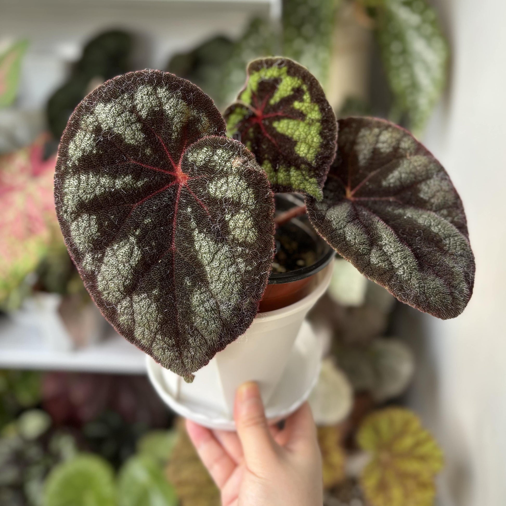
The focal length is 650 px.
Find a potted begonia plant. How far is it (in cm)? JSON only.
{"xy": [221, 227], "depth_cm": 32.7}
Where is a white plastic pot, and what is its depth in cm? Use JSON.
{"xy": [246, 364], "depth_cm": 40.9}
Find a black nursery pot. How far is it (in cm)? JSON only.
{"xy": [293, 257], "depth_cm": 41.6}
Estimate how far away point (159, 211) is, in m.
0.333
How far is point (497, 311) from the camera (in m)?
0.519
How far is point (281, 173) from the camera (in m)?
0.363
